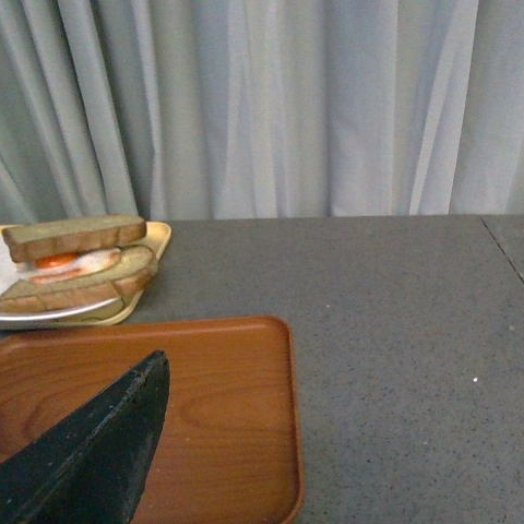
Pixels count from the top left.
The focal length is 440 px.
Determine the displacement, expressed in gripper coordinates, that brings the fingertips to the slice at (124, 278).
20.9 centimeters to the left / 17.1 centimeters down / 31.4 centimeters forward

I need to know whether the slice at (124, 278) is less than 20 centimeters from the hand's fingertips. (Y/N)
N

